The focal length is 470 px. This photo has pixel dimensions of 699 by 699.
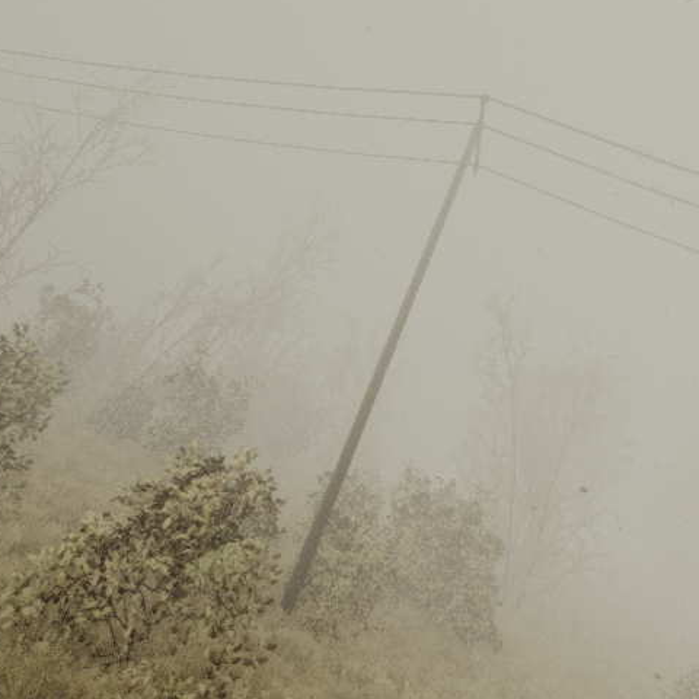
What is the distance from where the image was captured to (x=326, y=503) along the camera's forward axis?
9.98 metres

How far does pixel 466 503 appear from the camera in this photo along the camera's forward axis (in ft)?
44.9

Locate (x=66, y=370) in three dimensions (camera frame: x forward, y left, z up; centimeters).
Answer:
(1843, 1069, -74)

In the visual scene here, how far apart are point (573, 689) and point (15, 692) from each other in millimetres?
12200

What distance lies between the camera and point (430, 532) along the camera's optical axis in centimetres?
1319

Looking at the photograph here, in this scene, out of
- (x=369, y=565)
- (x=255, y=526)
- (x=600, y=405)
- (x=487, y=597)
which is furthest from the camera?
(x=600, y=405)

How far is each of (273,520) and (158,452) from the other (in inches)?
344

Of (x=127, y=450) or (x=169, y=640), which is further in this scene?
(x=127, y=450)

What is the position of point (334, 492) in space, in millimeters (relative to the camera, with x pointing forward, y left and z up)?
(10016, 286, -2974)

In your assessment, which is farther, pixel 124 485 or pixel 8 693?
pixel 124 485

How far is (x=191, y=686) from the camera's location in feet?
22.9

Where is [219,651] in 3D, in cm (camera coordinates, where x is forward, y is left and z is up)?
(644, 166, -389)

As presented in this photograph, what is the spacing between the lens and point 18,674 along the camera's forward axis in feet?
18.4

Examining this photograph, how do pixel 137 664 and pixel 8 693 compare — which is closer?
pixel 8 693

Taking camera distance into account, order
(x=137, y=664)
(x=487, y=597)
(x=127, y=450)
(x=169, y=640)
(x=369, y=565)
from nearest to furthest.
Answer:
(x=169, y=640) < (x=137, y=664) < (x=369, y=565) < (x=487, y=597) < (x=127, y=450)

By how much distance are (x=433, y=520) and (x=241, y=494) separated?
6868 millimetres

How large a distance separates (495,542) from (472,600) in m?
1.85

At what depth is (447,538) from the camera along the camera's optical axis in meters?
12.5

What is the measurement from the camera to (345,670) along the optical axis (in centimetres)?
883

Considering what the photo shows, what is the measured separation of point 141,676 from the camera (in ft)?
20.2

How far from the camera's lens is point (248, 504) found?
717cm

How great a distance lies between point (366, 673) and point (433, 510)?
480 centimetres
